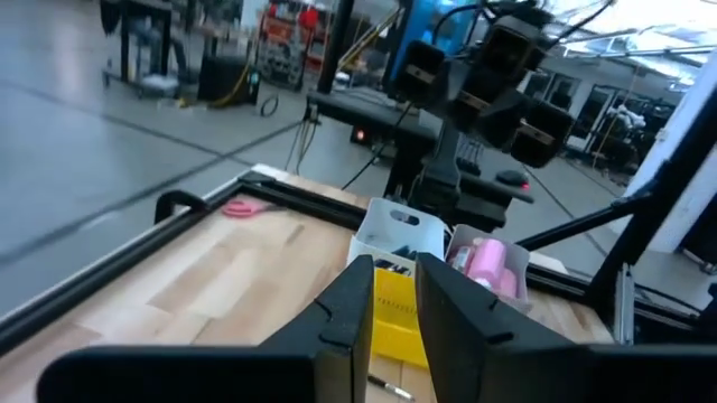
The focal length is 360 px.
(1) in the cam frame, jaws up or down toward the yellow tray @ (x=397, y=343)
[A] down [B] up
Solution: A
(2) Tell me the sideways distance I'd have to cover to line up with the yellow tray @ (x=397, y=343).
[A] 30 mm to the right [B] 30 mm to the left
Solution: A
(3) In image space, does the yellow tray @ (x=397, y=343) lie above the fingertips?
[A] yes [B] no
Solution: B
